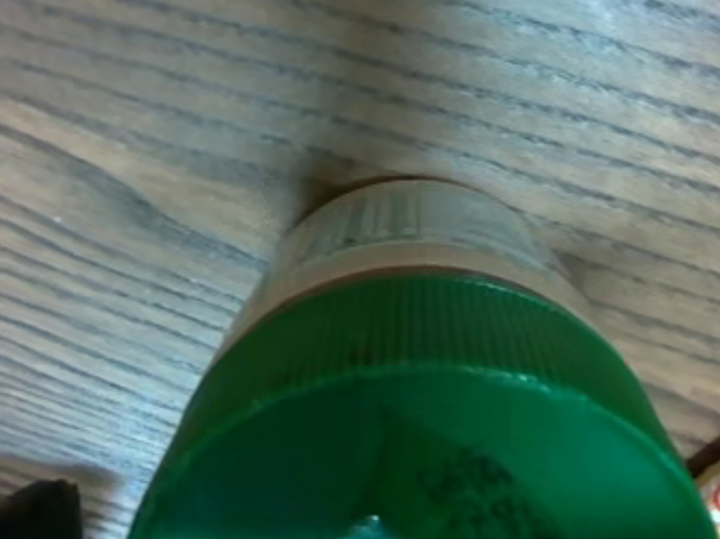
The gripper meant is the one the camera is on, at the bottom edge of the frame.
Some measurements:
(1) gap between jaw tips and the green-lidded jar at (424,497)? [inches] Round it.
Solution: 1
